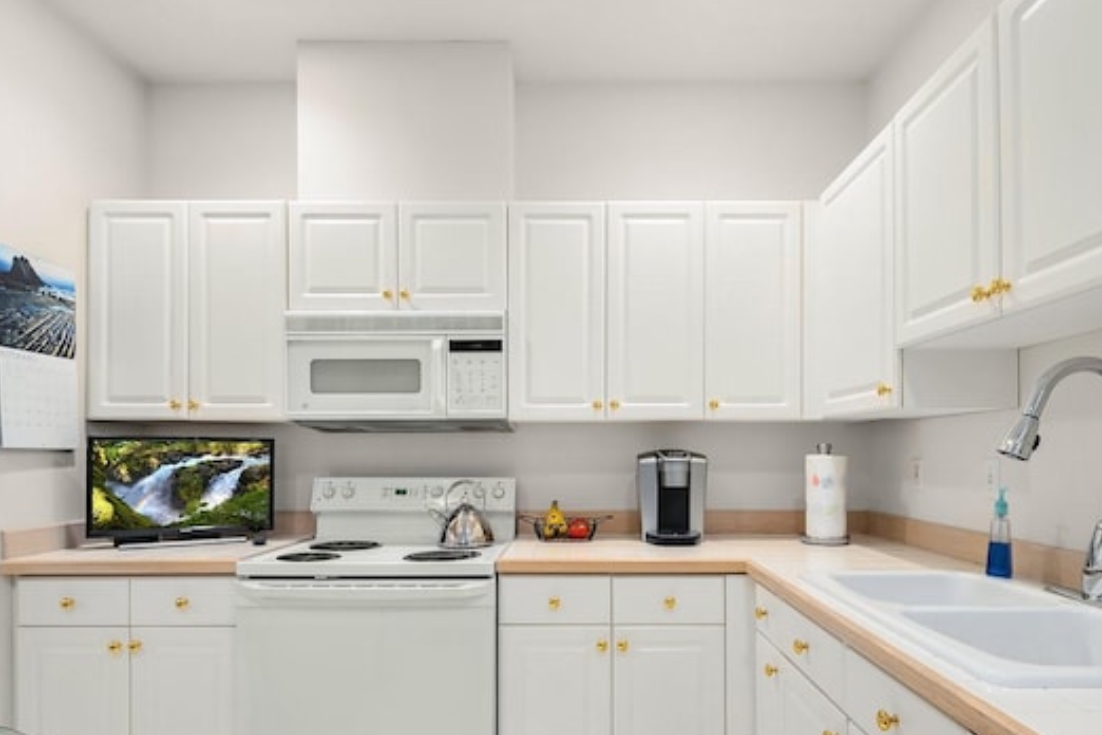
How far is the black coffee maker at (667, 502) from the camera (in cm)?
271.5
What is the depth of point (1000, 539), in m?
1.94
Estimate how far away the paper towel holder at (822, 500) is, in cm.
273.4
